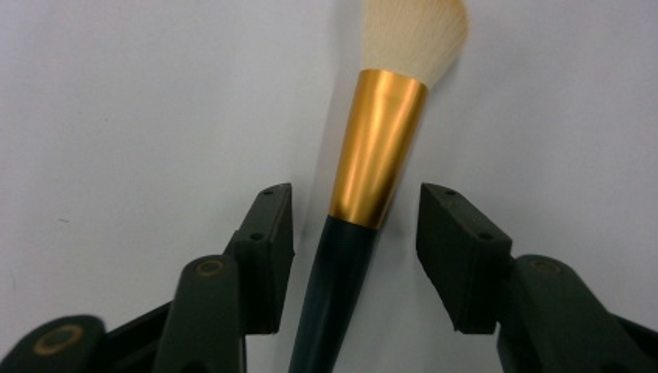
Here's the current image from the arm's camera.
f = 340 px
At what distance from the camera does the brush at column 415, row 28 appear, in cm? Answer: 10.9 cm, roughly.
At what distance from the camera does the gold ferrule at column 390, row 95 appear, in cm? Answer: 10.6 cm, roughly.
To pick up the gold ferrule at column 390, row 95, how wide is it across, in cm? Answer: That'd be about 2.1 cm.
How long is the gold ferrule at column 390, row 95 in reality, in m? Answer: Around 0.049 m long.
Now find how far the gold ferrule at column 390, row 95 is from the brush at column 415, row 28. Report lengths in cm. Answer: 2.4 cm
